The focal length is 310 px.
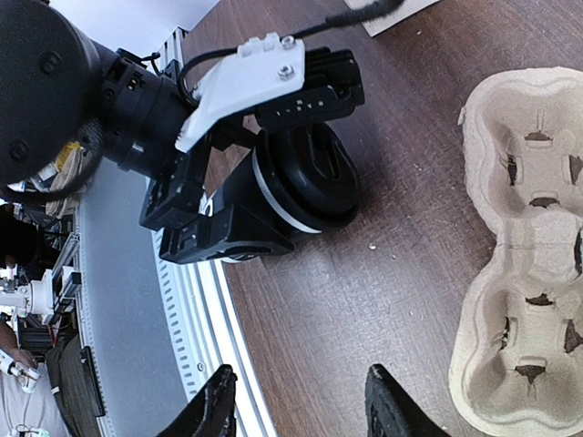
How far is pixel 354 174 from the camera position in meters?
0.21

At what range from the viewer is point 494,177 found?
153mm

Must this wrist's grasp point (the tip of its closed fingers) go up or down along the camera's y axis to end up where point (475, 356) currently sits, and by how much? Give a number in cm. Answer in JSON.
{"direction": "down", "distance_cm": 2.2}

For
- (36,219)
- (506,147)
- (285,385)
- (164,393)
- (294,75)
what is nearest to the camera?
(294,75)

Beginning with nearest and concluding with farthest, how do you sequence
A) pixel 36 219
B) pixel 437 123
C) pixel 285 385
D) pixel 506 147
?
pixel 506 147 → pixel 437 123 → pixel 285 385 → pixel 36 219

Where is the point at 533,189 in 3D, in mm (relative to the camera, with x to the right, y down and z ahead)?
(157, -18, 163)

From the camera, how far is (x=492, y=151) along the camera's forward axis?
0.15 m

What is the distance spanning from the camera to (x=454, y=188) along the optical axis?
0.652 feet

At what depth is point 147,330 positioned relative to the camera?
393 mm

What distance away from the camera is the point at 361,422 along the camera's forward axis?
0.20 metres

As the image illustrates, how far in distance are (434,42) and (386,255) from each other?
18.7cm

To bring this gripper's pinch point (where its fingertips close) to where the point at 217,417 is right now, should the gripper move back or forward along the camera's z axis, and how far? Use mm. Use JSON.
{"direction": "back", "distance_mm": 23}

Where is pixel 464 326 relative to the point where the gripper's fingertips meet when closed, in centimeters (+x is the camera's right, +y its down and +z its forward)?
(8.9, 0.5, 5.1)

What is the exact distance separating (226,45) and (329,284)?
371mm

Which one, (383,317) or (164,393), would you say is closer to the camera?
(383,317)

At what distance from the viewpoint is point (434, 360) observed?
185mm

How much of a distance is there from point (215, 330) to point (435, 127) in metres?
0.29

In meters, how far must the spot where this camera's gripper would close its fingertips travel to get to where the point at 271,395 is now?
0.20

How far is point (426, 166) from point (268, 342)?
205mm

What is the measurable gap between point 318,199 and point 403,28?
0.637 ft

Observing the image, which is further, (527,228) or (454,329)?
(454,329)

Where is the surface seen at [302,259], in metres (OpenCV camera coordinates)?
(0.006, 0.037, 0.263)

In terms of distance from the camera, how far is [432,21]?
223mm

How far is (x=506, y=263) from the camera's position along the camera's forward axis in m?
0.14

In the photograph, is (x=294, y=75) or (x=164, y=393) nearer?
(x=294, y=75)

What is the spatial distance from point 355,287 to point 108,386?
551mm

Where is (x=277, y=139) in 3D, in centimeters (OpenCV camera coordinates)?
(-1.1, -4.6, 18.2)
